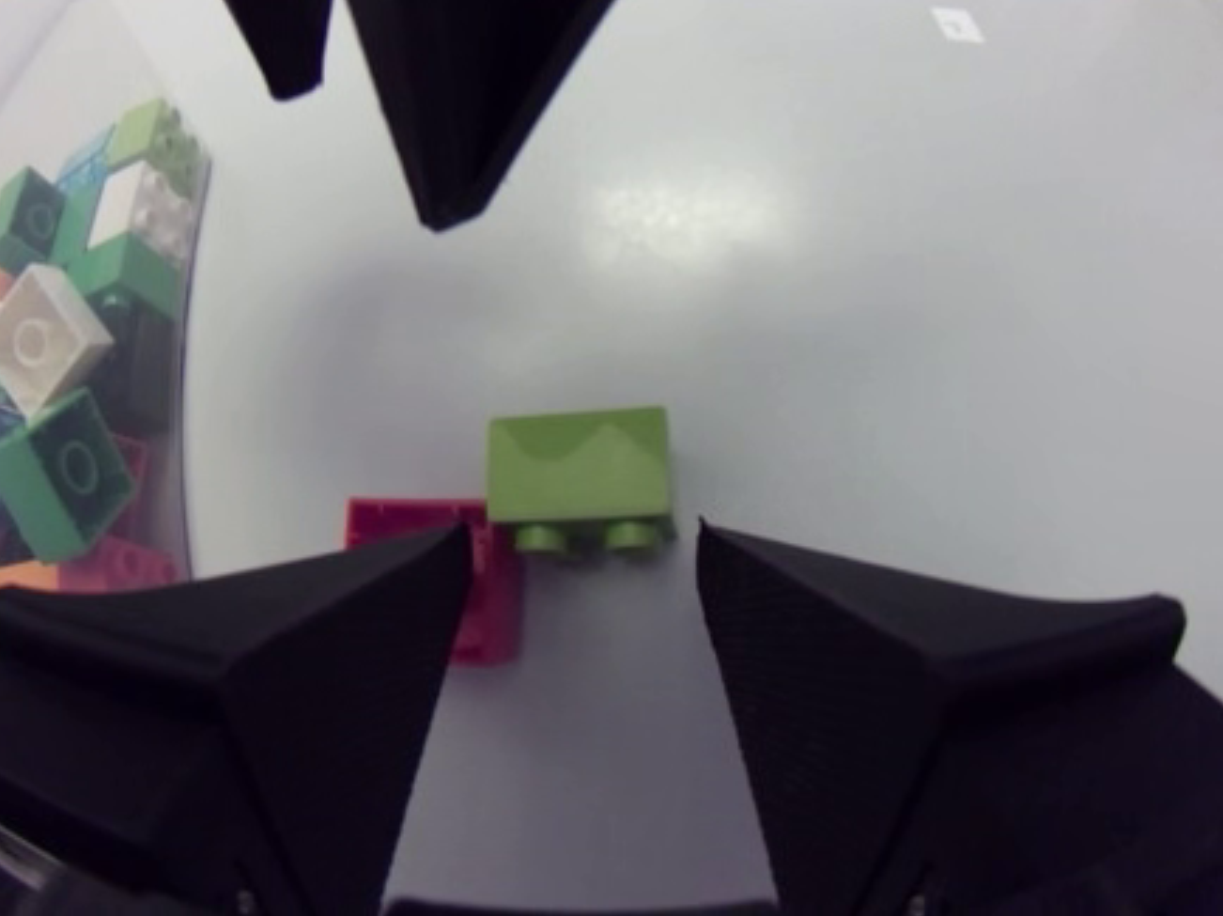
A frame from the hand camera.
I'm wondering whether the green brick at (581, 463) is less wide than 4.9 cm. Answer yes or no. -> Yes.
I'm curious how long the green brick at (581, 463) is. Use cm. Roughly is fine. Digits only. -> 3
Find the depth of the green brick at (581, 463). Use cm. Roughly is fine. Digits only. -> 11
